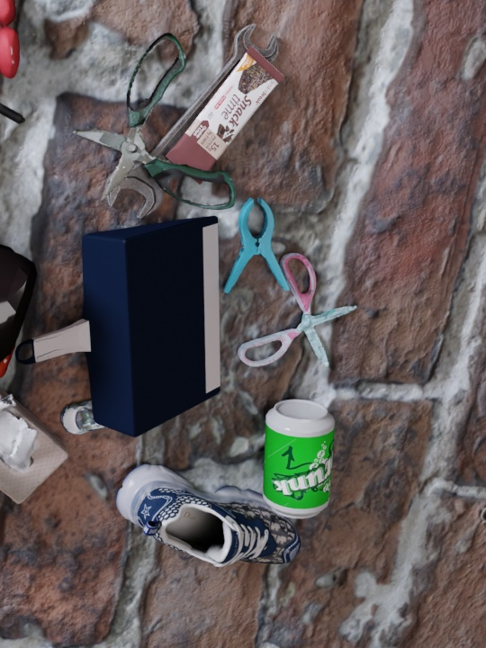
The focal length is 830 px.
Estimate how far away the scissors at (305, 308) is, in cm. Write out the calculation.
Edge pixels: (304, 255), (251, 367)
Physical size across the line of sight ≈ 16.0 cm
Size in pixels = √((304 − 251)² + (367 − 255)²) = 124 px
Depth = focal length × physical size ÷ size in pixels = 830 × 16.0 ÷ 124 = 107.1 cm
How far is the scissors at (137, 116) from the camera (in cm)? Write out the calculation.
Edge pixels: (160, 35), (225, 209)
Physical size across the line of sight ≈ 21.2 cm
Size in pixels = √((225 − 160)² + (209 − 35)²) = 186 px
Depth = focal length × physical size ÷ size in pixels = 830 × 21.2 ÷ 186 = 94.6 cm
